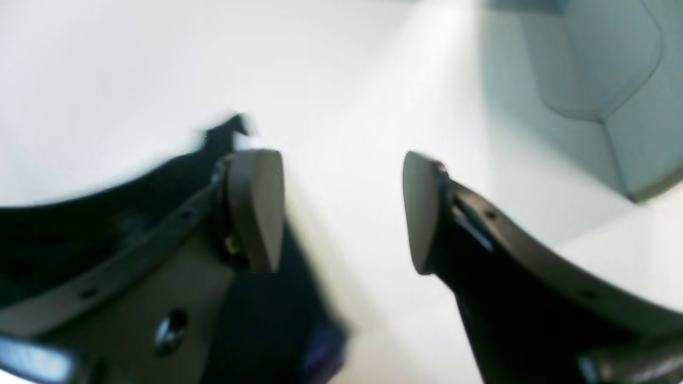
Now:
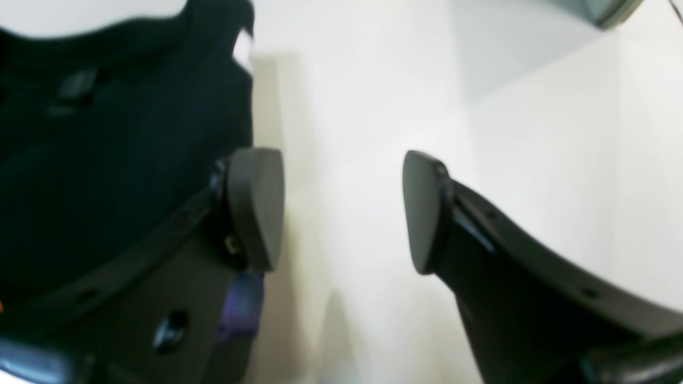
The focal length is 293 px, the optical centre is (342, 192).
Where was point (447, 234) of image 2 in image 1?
on the gripper
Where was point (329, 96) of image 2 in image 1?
[379, 249]
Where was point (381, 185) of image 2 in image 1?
[422, 349]
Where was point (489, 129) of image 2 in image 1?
hidden
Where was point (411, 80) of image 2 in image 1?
hidden
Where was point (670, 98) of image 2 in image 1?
out of view
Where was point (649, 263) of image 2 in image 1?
out of view
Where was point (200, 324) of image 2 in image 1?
on the gripper
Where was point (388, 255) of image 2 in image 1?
out of view
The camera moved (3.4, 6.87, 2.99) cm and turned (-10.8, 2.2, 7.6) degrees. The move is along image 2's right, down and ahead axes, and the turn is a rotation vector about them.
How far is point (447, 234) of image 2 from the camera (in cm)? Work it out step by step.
Same point in image 1: it moves with the camera, so can't triangulate
Estimated depth ≈ 8.3 cm
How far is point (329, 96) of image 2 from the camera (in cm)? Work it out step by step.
Same point in image 1: (379, 249)
Lens distortion: small
Without the rotation = (379, 249) rotated by (10.8, -2.2, -7.6) degrees = (371, 189)
Parallax in y = 189 − 96 = 93 px
Pixels from centre = 189 − 192 = -3 px
Depth = (focal length × move down − pixels from centre × move ahead) ÷ parallax = (293 × 6.87 − (-3) × 2.99) ÷ 93 = (2012.91 − (-8.97)) ÷ 93 = 2021.88 ÷ 93 = 21.7 cm
